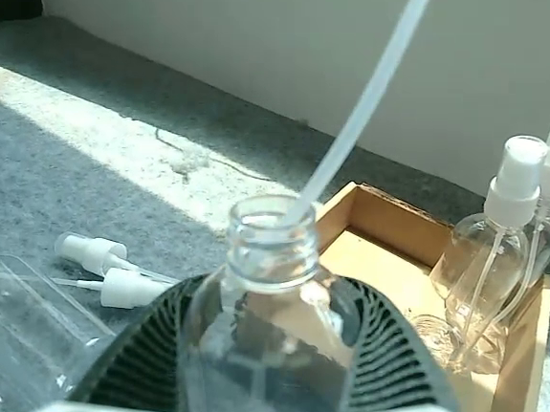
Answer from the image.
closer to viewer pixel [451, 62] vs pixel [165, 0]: pixel [451, 62]
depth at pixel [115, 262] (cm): 27.0
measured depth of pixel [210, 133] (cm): 45.2
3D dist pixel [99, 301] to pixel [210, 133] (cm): 23.4
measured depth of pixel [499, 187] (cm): 19.8
